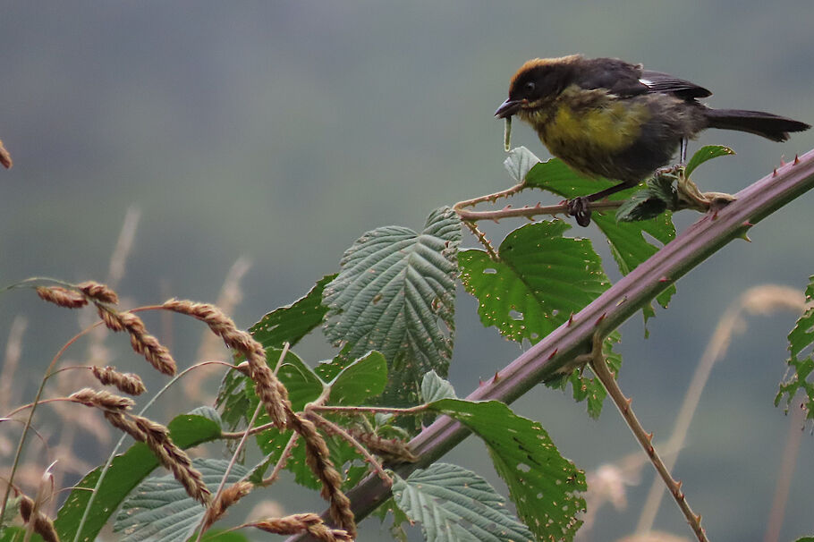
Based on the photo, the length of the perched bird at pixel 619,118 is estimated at 16.6 centimeters.
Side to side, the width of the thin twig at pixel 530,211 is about 0.4 centimeters.
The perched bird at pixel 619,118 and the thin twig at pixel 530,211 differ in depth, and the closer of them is the thin twig.
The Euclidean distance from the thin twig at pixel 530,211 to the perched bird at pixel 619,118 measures 21.1 centimeters.
